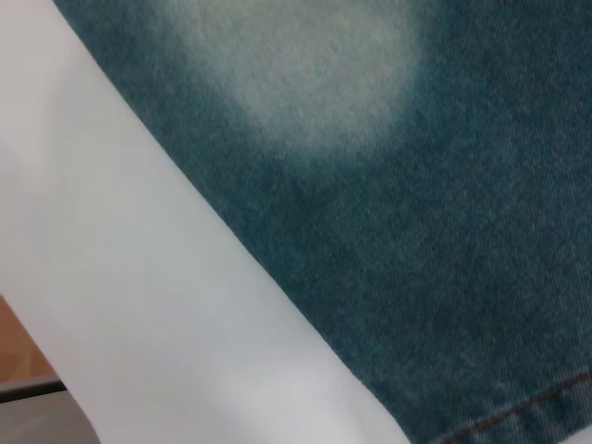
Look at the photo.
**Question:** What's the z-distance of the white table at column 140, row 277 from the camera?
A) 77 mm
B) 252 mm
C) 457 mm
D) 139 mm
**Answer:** B) 252 mm

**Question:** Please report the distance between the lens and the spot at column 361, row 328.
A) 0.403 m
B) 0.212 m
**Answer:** B) 0.212 m

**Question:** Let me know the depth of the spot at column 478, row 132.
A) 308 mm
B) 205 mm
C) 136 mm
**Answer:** B) 205 mm

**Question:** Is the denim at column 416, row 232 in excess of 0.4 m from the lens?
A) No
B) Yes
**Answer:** A) No

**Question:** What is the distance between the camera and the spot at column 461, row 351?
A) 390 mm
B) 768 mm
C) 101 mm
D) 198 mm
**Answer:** D) 198 mm

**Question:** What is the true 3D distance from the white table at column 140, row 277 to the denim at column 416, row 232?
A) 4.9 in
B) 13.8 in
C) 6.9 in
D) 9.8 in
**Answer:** A) 4.9 in

